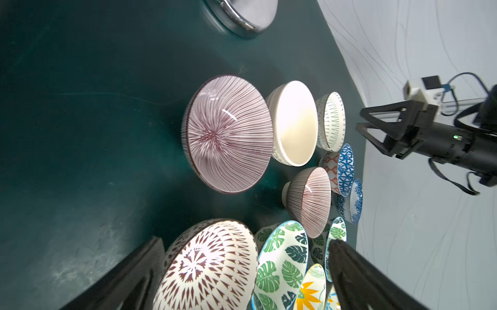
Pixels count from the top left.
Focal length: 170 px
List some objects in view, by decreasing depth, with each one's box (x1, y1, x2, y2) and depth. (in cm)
white green patterned bowl: [332, 179, 363, 225]; 42.6 cm
blue white bowl: [319, 144, 354, 197]; 37.5 cm
white green patterned bowl: [293, 264, 326, 310]; 33.1 cm
purple striped bowl: [282, 167, 331, 238]; 32.1 cm
green leaf patterned bowl: [252, 220, 308, 310]; 28.3 cm
white green patterned bowl: [254, 223, 281, 253]; 22.8 cm
round silver metal object: [206, 0, 278, 37]; 22.5 cm
brown starburst patterned bowl: [181, 75, 273, 193]; 21.9 cm
brown starburst patterned bowl: [153, 219, 258, 310]; 20.1 cm

